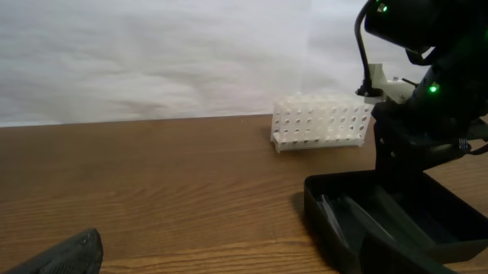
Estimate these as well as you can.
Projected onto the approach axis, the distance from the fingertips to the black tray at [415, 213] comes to 217 mm.
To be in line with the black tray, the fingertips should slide 248 mm to the right.
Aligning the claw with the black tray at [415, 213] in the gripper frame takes 248 mm to the right and 165 mm down.
